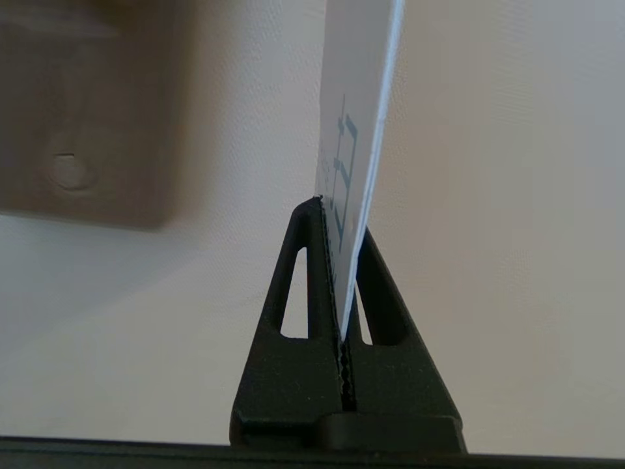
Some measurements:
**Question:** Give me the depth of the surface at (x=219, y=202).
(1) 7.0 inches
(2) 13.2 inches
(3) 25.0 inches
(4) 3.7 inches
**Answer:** 1

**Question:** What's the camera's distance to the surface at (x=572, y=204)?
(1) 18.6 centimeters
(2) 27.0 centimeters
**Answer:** 1

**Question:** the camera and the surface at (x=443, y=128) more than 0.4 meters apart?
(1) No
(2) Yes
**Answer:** 1

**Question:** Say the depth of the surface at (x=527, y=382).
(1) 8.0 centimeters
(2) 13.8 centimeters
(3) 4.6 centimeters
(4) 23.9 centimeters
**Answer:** 4

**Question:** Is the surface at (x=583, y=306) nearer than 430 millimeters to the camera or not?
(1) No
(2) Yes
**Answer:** 2

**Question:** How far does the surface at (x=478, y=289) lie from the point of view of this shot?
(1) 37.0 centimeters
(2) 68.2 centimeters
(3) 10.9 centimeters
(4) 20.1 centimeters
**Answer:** 4

